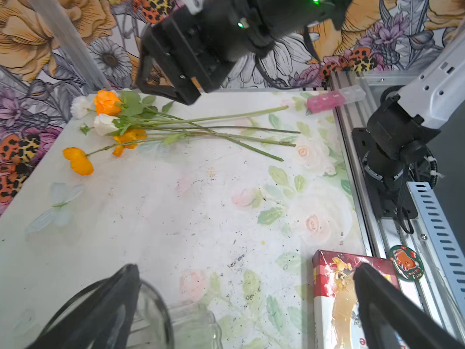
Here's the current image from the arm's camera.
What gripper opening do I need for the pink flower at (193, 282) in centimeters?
About 4.3 centimetres
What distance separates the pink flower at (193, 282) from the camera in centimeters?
About 35.7 centimetres
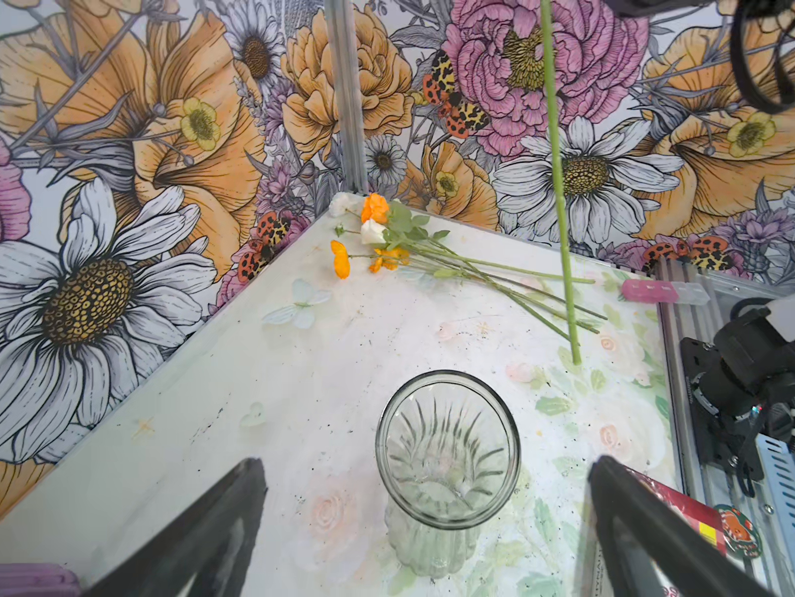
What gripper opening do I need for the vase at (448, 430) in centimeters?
About 9.0 centimetres
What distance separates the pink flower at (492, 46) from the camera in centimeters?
About 60.0 centimetres
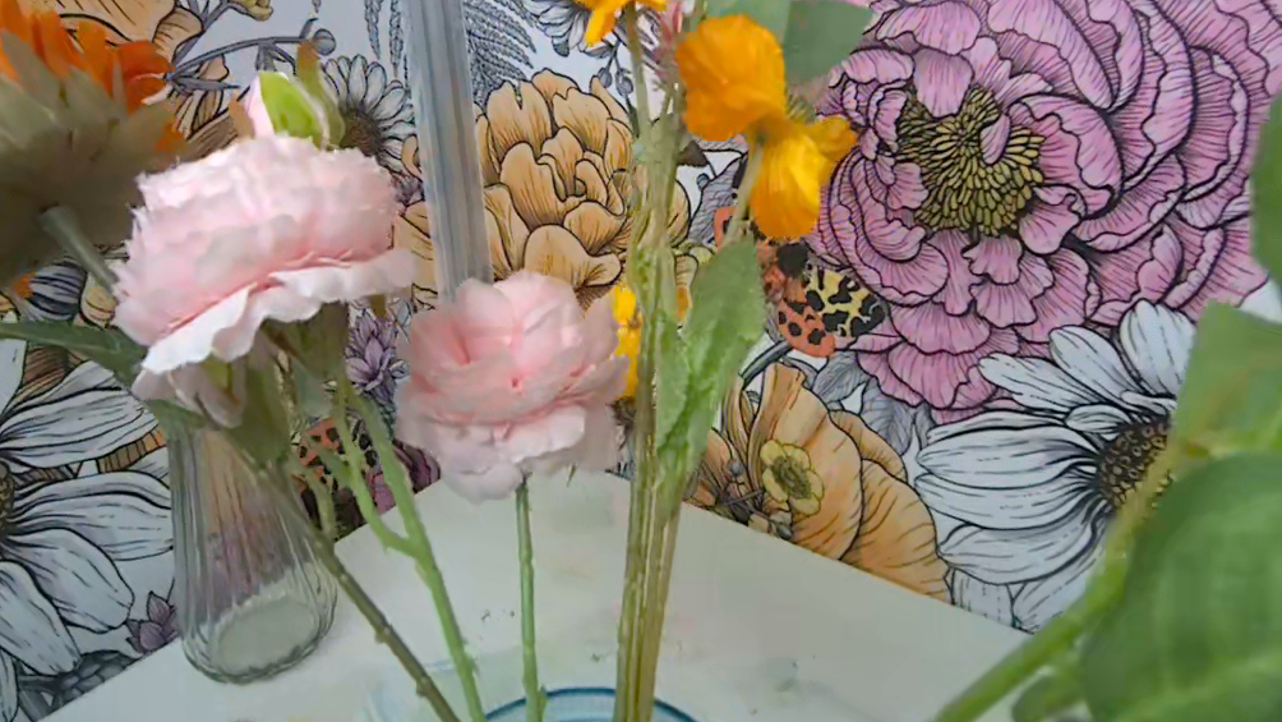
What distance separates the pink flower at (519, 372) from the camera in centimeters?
About 25.0 centimetres
